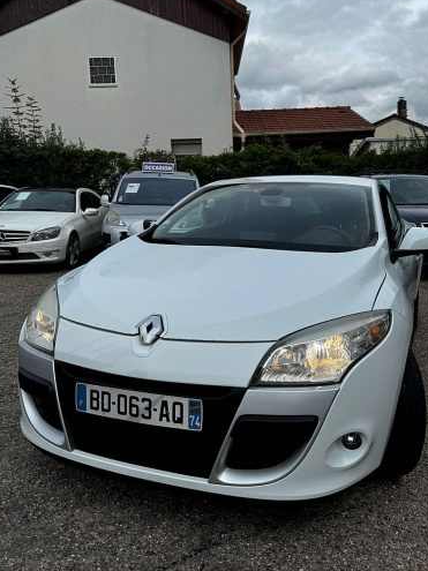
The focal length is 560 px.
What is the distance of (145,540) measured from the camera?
2.16 metres

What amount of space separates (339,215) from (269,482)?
1842mm

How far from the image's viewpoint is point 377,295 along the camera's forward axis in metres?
2.37

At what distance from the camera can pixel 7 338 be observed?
4.97 m

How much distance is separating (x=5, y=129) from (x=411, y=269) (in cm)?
1245

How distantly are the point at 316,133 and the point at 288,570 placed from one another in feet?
67.8

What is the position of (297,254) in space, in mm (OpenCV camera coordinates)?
(423, -160, 2840)

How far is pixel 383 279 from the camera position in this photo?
2.60 m

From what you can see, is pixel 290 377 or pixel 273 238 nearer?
pixel 290 377

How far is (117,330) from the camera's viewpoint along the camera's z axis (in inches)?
86.5

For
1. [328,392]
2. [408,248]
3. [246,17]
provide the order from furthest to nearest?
[246,17], [408,248], [328,392]

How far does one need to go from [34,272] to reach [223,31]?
37.8ft

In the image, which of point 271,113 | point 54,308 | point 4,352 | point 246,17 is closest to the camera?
point 54,308

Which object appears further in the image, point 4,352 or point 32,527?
point 4,352

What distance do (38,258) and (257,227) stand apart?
5.92 m

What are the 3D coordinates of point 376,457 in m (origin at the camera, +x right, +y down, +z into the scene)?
(0.62, 0.66, 2.17)

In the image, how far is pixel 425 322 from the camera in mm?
5484

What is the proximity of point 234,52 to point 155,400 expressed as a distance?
19.7 m

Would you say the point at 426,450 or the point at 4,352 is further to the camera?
the point at 4,352

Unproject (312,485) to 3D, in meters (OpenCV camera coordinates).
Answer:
(0.35, 0.71, 2.04)

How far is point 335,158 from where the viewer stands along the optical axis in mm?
13868

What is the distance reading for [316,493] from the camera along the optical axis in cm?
204

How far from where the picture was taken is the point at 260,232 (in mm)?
3277
